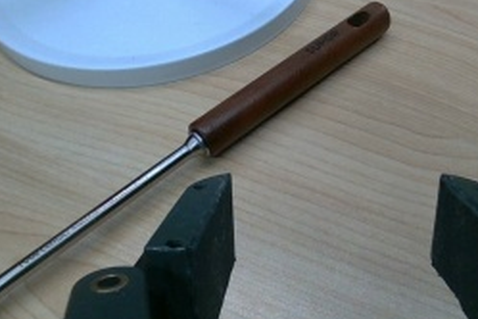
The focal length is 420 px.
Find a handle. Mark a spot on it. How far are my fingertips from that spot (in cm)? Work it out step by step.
Where the fingertips would meet: at (331, 203), depth ≈ 11.2 cm
Handle: at (273, 91), depth ≈ 19.2 cm
Ahead = object depth - fingertip depth = 19.2 - 11.2 = 8.0 cm
Right of the fingertips ≈ -2.0 cm
Down from the fingertips ≈ -4.7 cm
Total distance = √(ahead² + right² + down²) = √(8.0² + (-2.0)² + (-4.7)²) = 9.5 cm
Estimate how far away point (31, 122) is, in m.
0.20
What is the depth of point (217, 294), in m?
0.09
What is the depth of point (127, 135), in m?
0.20
